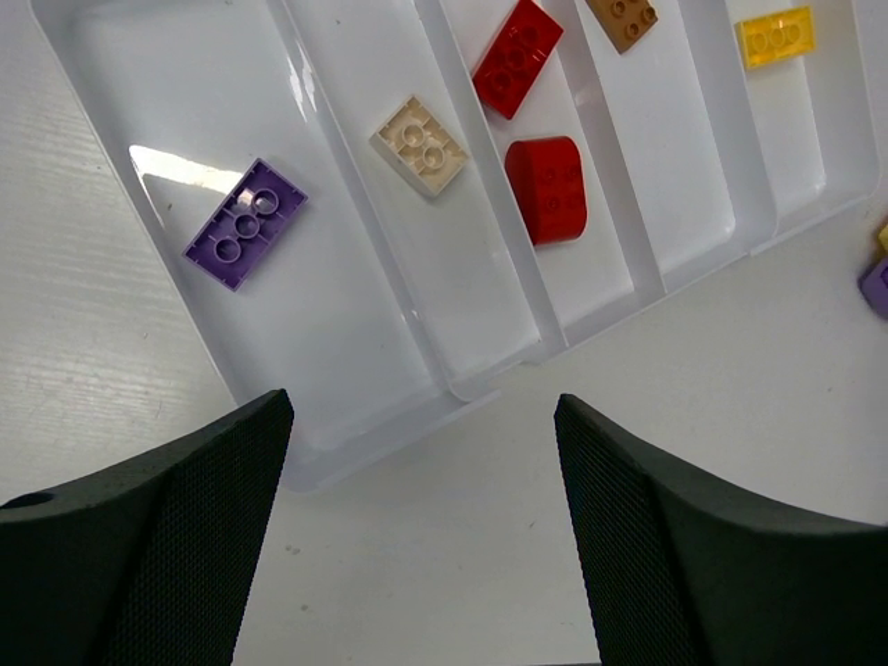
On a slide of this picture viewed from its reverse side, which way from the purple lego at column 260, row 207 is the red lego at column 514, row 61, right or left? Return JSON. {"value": "left"}
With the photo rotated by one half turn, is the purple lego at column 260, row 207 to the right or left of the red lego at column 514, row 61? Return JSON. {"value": "right"}
